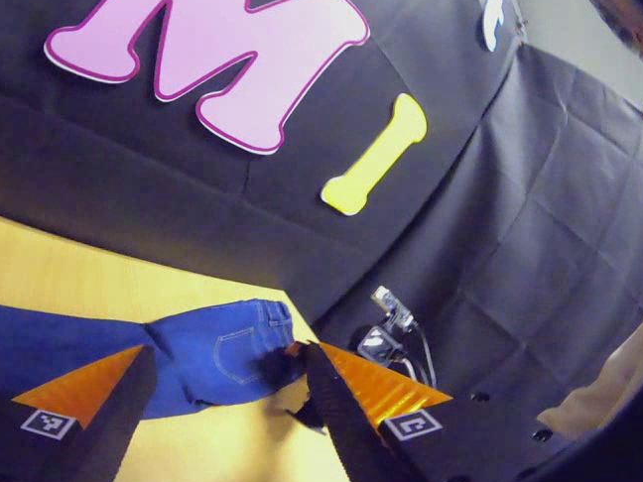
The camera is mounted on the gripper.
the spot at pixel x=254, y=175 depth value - 475 mm
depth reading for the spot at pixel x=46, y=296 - 303 mm
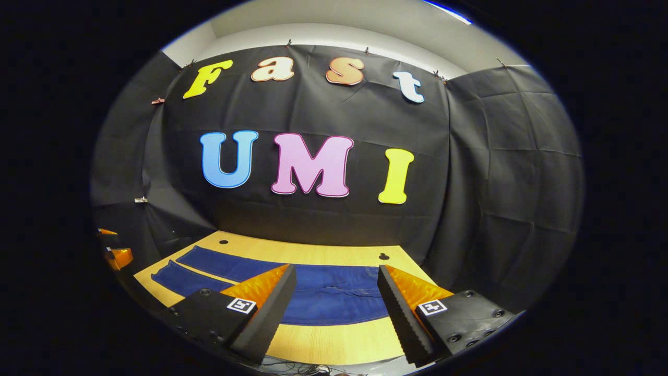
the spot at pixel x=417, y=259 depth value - 935 mm
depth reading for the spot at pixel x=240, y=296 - 77 mm
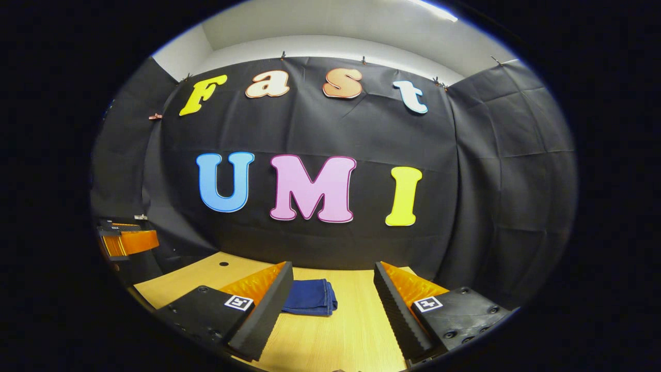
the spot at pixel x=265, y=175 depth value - 688 mm
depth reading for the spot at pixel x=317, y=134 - 687 mm
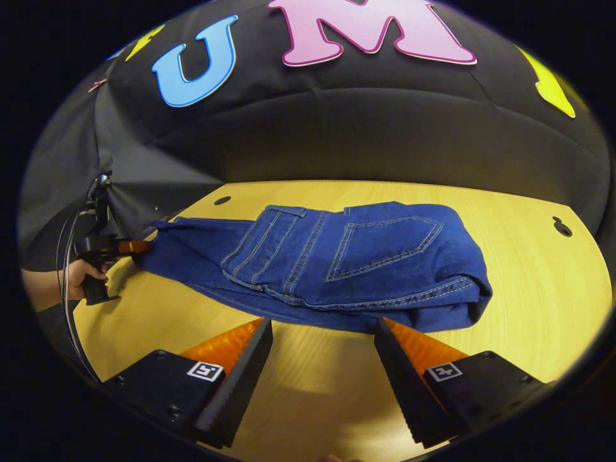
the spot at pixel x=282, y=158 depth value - 484 mm
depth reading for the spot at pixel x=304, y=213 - 276 mm
